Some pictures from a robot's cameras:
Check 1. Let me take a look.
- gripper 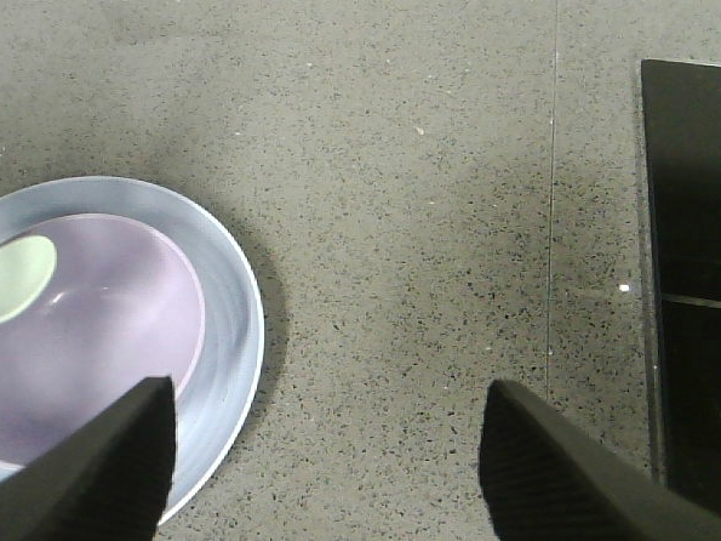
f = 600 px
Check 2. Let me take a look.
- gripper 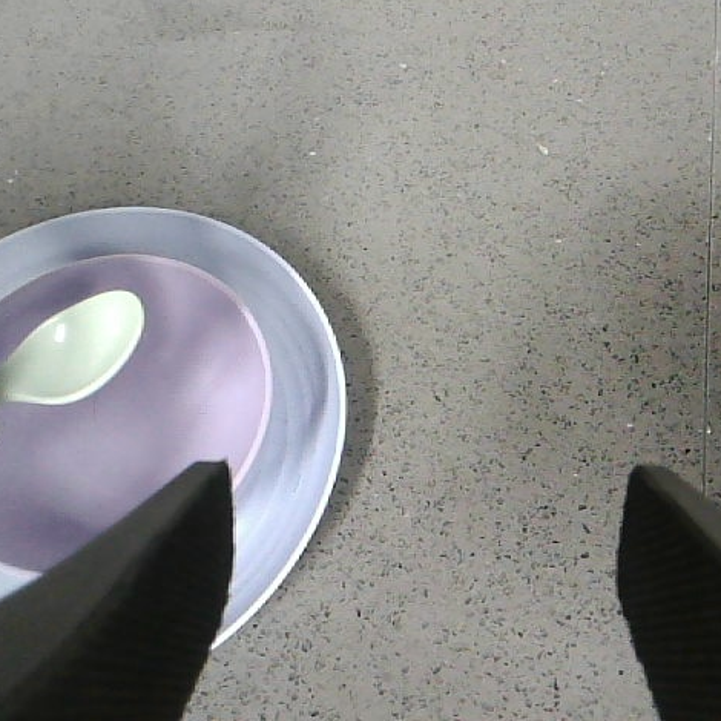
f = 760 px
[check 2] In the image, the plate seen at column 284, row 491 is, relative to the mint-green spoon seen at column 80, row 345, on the right.
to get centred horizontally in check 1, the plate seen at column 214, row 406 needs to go right.
